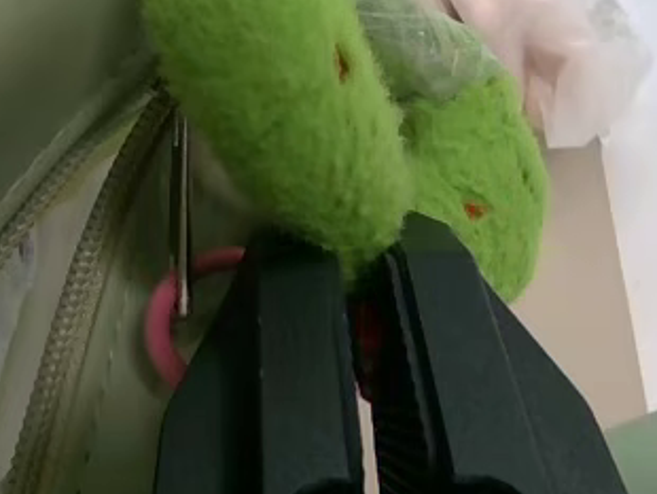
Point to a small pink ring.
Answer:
(162, 331)

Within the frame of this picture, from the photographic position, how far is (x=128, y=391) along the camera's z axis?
98 millimetres

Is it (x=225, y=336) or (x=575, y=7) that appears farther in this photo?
(x=575, y=7)

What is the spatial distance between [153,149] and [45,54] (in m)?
0.022

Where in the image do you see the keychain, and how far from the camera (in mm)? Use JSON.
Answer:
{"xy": [272, 71], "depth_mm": 75}

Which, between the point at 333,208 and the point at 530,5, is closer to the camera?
the point at 333,208

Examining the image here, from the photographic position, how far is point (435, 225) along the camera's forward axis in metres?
0.091

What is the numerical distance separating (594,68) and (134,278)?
606 millimetres

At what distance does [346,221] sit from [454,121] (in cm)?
4.3

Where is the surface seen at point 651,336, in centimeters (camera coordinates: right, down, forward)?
(24.3, 6.5, 66.3)

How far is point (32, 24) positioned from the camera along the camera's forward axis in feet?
0.258

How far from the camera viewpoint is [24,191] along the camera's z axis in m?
0.084

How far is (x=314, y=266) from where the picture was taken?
0.265 feet

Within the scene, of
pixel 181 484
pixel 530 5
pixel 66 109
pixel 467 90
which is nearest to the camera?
pixel 181 484

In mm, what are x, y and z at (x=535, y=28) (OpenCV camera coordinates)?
(147, -156, 595)

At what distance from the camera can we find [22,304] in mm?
91

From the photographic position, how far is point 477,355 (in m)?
0.072

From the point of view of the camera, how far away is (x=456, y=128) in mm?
120
